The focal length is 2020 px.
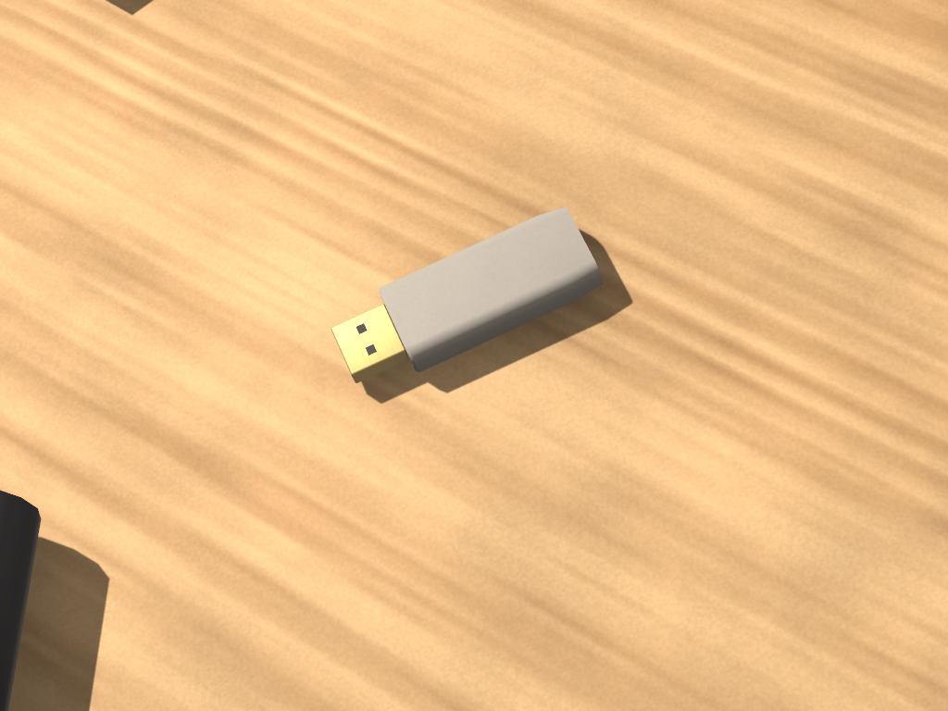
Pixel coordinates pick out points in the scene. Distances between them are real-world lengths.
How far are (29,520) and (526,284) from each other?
0.108 m

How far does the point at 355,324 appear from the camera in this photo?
40.8 centimetres

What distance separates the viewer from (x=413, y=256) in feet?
1.379

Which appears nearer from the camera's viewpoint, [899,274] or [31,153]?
[899,274]

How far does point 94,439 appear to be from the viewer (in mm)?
414

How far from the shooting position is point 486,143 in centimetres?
42.9

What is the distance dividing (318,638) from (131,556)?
0.043m

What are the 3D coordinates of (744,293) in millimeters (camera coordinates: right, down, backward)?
(54, -12, -404)

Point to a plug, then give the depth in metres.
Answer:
(471, 296), 0.403 metres

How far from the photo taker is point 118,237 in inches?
17.09

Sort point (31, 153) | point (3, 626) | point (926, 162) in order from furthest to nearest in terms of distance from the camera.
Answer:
point (31, 153) > point (926, 162) > point (3, 626)

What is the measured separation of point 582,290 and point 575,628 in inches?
2.72

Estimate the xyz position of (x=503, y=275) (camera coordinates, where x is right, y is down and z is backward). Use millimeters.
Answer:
(6, -16, -404)

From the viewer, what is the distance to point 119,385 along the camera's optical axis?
418 mm

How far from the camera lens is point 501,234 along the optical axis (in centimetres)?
40.9

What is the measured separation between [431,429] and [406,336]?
1.9 cm

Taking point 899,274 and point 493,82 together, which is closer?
point 899,274

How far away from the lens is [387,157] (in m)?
0.432
